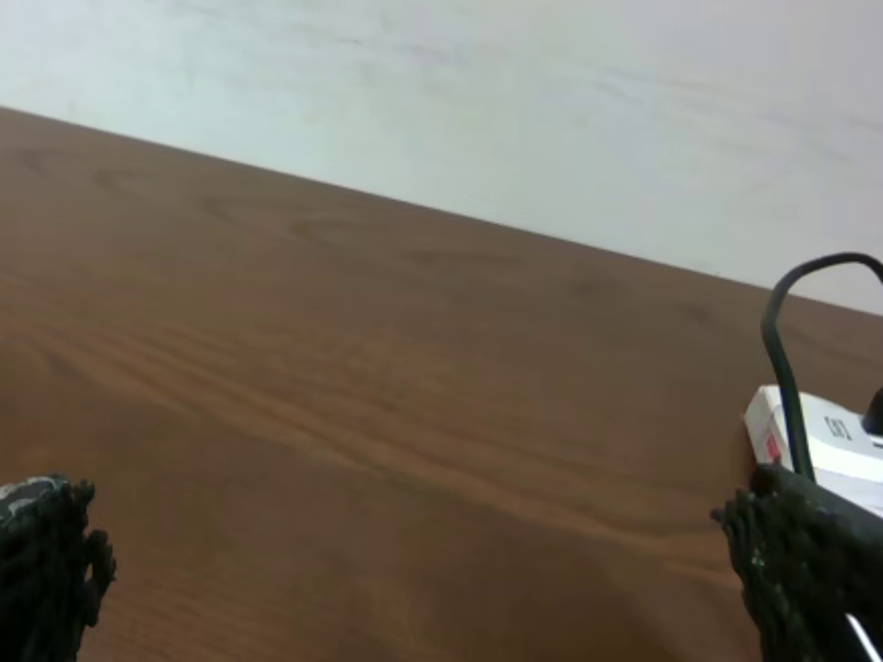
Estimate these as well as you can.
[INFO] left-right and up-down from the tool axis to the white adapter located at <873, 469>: right: 22.6 cm / down: 13.1 cm
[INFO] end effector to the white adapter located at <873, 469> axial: 17.5 cm
